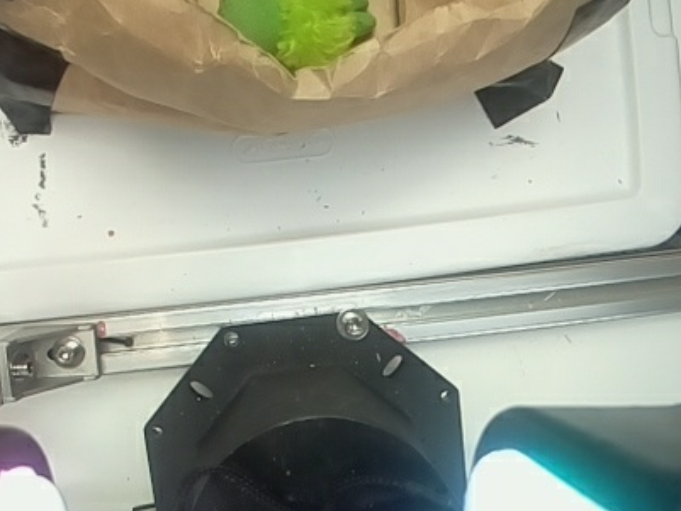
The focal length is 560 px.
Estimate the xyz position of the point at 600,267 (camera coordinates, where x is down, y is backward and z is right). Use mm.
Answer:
(6, -314, 137)

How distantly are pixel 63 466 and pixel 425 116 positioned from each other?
285 mm

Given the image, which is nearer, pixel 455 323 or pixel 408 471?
pixel 408 471

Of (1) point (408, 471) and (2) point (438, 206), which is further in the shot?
(2) point (438, 206)

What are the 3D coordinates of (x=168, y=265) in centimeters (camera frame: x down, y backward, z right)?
(0.5, -29.3, -9.1)

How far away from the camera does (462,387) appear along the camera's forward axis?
319 mm

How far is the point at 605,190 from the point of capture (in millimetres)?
311

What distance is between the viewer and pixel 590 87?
306mm

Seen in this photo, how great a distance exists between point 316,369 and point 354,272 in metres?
0.06

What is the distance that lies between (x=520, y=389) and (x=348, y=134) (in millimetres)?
168

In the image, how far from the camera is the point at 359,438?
216 millimetres

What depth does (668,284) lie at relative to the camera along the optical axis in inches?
12.55

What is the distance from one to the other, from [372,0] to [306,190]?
10.1 centimetres

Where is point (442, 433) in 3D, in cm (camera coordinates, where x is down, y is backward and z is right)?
(8.9, -28.7, 5.1)

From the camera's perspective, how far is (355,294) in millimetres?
303

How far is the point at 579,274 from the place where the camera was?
0.31 m

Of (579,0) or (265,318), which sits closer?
(579,0)

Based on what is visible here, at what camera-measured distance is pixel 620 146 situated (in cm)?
31.0

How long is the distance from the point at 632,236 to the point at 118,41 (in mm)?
273

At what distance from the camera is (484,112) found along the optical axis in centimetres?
30.2

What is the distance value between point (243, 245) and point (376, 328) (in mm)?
81
